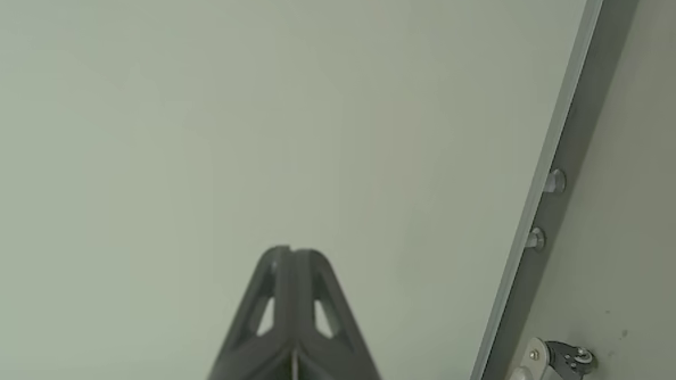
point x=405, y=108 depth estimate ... 0.712 m
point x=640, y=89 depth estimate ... 0.714 m
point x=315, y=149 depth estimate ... 0.720 m
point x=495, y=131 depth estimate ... 0.750 m
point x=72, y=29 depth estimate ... 0.594 m
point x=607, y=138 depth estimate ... 0.774 m
